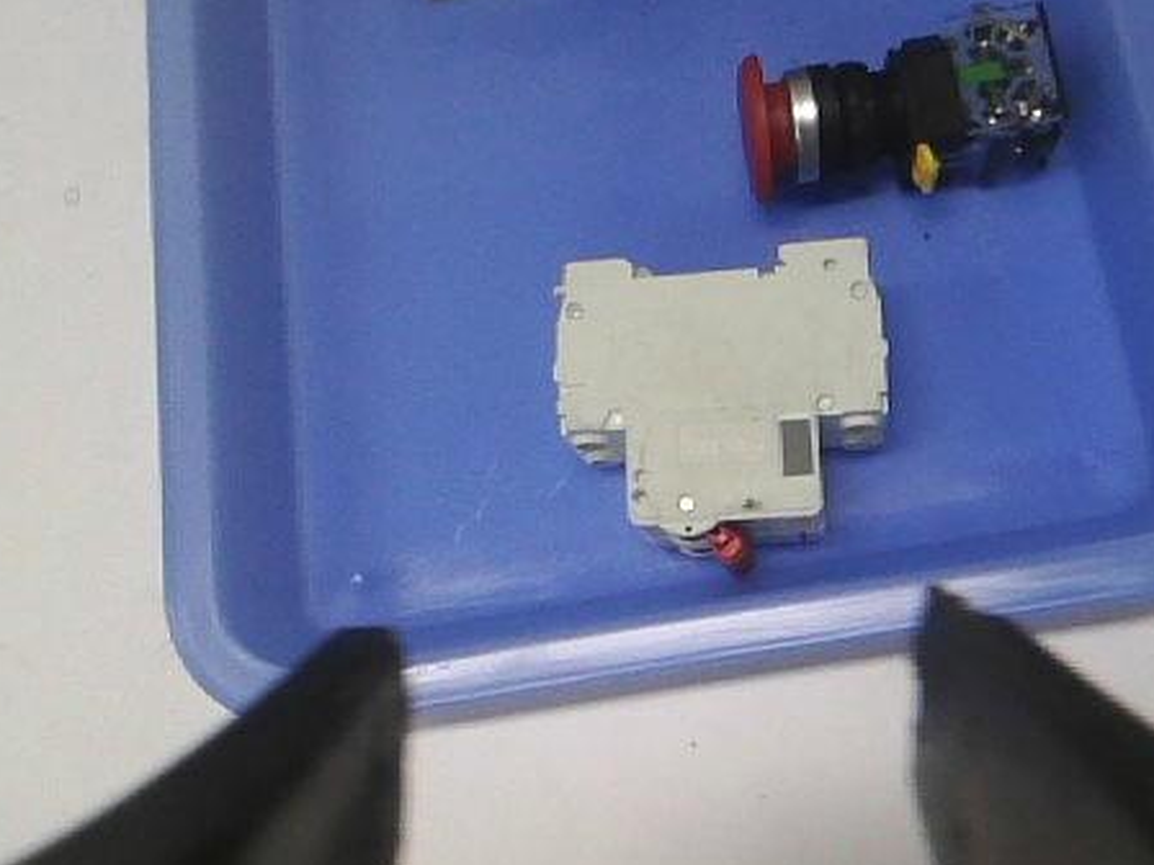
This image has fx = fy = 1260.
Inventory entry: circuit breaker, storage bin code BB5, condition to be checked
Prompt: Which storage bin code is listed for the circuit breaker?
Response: The storage bin code listed for the circuit breaker is BB5.

Prompt: Any idea how far the button at x=892, y=109 is from the white block at x=725, y=392, in centimetres? Number only.
Response: 8.5

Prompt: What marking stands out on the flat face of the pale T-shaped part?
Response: It has a dark grey rectangle near one edge of its narrower section.

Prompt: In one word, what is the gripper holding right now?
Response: Nothing

Prompt: How much is the width of the white block at x=725, y=392, in centimetres? Number only.
Response: 7.5

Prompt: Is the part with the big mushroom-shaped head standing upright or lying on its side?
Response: lying on its side

